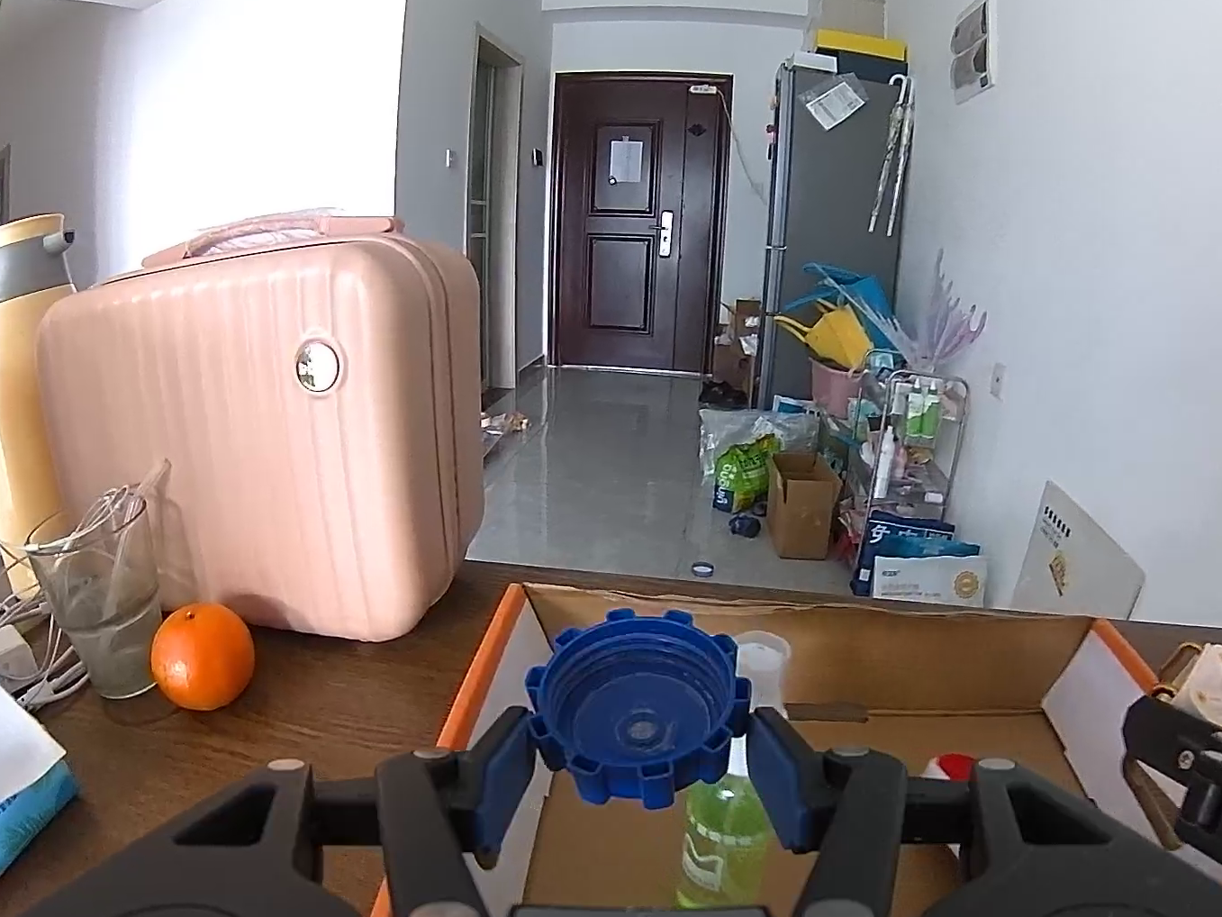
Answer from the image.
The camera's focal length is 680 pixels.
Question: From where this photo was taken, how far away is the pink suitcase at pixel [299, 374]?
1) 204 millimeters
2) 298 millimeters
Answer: 2

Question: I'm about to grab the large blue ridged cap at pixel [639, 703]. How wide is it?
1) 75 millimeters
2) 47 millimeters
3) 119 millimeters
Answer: 2

